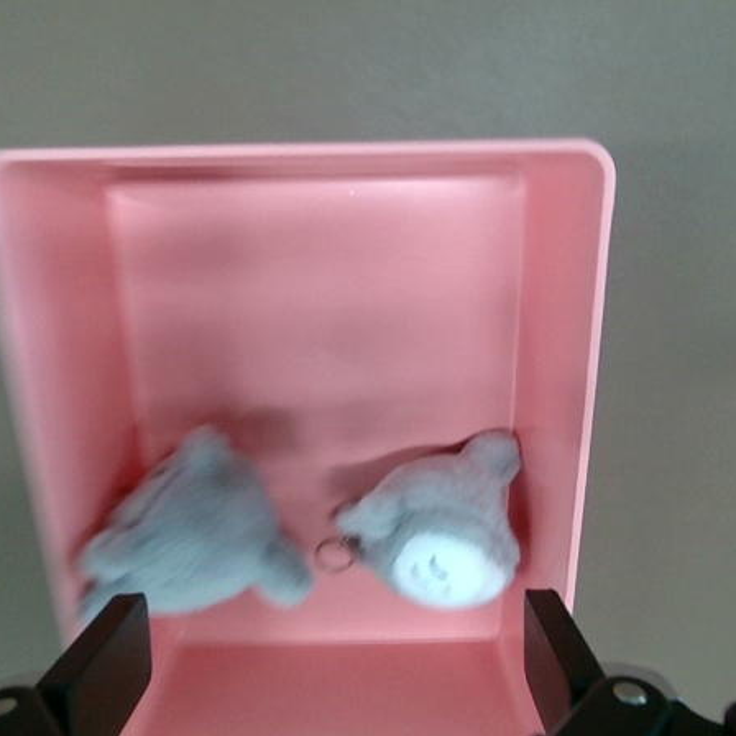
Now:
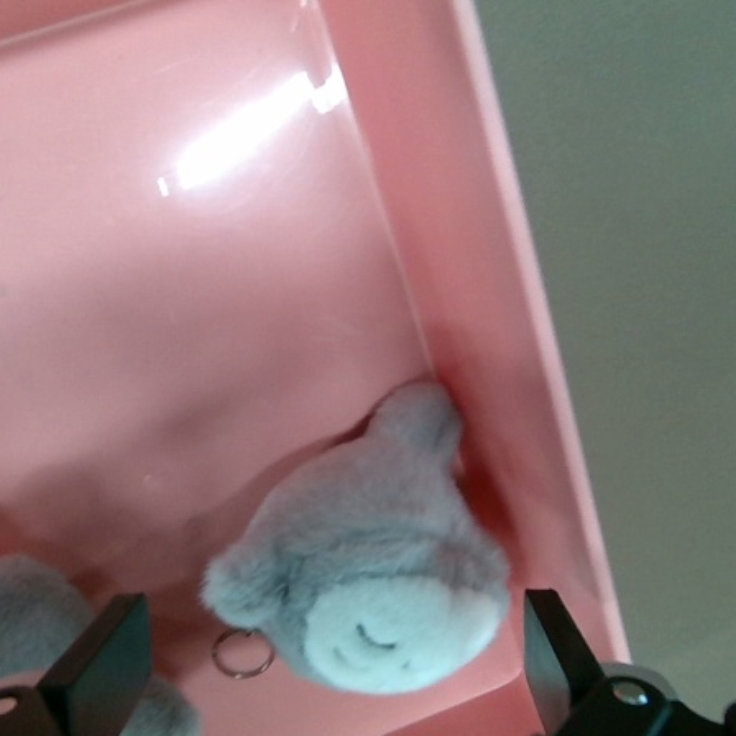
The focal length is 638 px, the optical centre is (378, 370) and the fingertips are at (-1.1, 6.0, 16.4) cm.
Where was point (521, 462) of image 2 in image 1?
[548, 503]
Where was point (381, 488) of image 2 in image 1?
[466, 489]
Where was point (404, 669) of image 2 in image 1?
[446, 590]
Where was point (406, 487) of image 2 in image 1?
[479, 493]
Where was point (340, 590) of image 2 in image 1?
[429, 535]
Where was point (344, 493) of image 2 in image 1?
[445, 484]
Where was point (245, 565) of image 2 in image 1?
[383, 504]
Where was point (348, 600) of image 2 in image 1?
[431, 542]
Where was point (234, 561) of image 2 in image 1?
[377, 499]
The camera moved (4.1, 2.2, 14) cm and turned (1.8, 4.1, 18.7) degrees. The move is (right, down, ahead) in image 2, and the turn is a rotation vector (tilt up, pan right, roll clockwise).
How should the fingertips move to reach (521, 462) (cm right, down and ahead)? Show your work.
Same point in image 1: (548, 503)
Lens distortion: small, but there's too little parallax to triangulate reliably
Depth: about 20.3 cm
Right of the camera = (x - centre x) * depth / focal length = (521 - 378) * 20.3 / 638 = 4.5 cm
Down from the camera = (y - centre y) * depth / focal length = (462 - 370) * 20.3 / 638 = 2.9 cm
From the fingertips = (right, down, depth) - fingertips = (4.5, 2.9, 20.3) - (-1.1, 6.0, 16.4) = (5.6, -3.1, 3.9) cm
Would the fingertips close on that exact spot? no
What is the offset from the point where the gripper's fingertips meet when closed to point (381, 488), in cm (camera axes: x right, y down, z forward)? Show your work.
Same point in image 1: (466, 489)
Lens distortion: small
Corrected for the turn = (466, 489) rotated by (-1.8, -4.1, -18.7) degrees = (458, 481)
Disparity in x = 458 - 381 = 77 px
Pixels from centre = 458 - 378 = 80 px
Depth = (focal length * move right - pixels from centre * move ahead) / disparity = (638 * 4.1 - 80 * 14) / 77 = (2615.8 - 1120) / 77 = 1495.8 / 77 = 19.4 cm
Right of the camera = (x - centre x) * depth / focal length = (381 - 378) * 19.4 / 638 = 0.1 cm
Down from the camera = (y - centre y) * depth / focal length = (488 - 370) * 19.4 / 638 = 3.6 cm
From the fingertips = (right, down, depth) - fingertips = (0.1, 3.6, 19.4) - (-1.1, 6.0, 16.4) = (1.2, -2.4, 3.0) cm
Would the fingertips close on that exact spot? no
